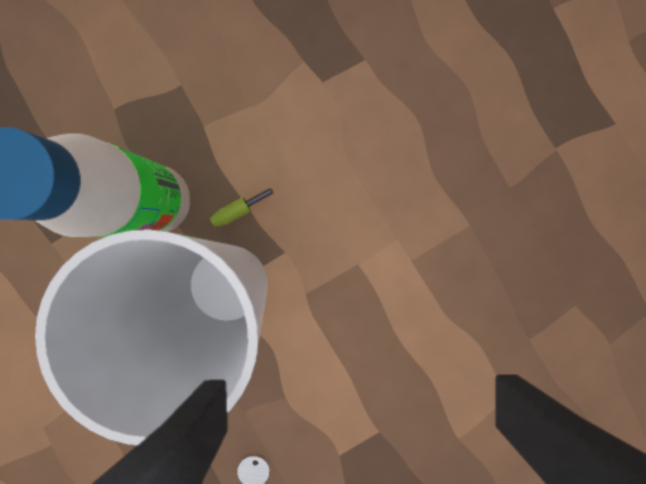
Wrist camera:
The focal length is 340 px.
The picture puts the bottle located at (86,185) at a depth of 12.8 centimetres.
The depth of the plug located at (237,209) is 20.8 centimetres.
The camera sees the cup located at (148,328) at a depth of 16.5 centimetres.
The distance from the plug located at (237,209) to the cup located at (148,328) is 8.2 centimetres.
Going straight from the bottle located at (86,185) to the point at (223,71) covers 12.4 centimetres.
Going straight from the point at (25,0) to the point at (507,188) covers 32.2 centimetres.
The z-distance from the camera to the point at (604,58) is 22.0 centimetres.
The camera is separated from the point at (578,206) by 22.4 centimetres.
